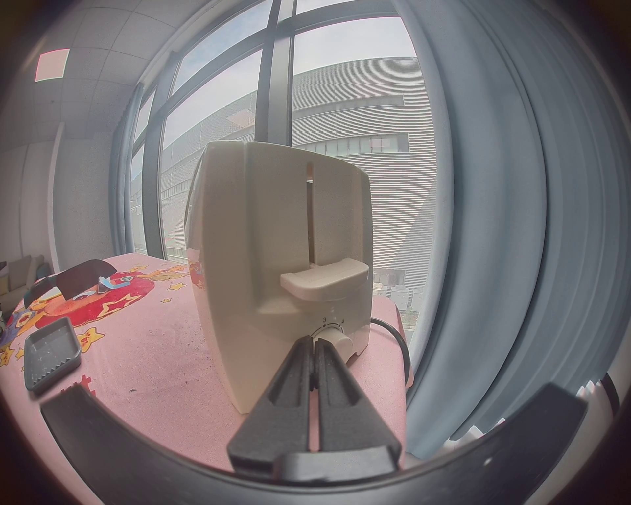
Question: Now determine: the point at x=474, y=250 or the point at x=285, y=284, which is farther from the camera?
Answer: the point at x=474, y=250

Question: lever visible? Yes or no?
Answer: yes

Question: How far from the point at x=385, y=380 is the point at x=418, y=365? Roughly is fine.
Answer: Best guess: 43 centimeters.

